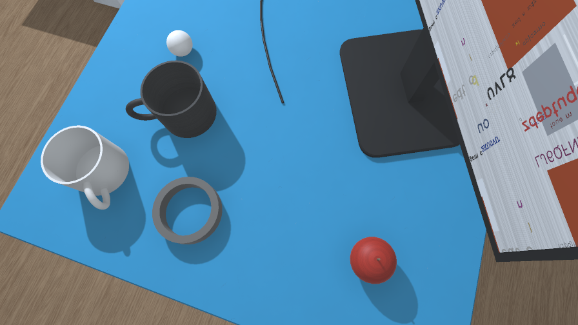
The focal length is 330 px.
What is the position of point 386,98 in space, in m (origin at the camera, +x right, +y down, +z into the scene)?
(0.158, -0.103, 0.544)

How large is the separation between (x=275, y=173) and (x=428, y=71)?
263 millimetres

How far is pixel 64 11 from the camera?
1.819 m

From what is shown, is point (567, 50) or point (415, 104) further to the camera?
point (415, 104)

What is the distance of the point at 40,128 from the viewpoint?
1611mm

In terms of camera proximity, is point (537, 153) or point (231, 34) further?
point (231, 34)

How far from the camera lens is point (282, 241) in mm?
491

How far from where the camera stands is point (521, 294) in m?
1.316

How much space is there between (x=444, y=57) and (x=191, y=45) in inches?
15.94

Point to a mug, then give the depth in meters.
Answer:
(80, 158), 0.537 meters

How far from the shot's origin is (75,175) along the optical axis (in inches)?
20.81

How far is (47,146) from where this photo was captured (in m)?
0.469

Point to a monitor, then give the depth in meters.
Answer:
(491, 107), 0.314 meters

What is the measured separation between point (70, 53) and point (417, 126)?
1873mm

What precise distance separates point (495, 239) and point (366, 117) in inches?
10.31

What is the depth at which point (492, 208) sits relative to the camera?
33.4 cm

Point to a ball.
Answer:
[179,43]

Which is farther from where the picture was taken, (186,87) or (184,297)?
(186,87)

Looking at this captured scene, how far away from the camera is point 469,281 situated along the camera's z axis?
466mm

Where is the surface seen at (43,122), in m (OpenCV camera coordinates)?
(-1.190, -0.195, 1.620)
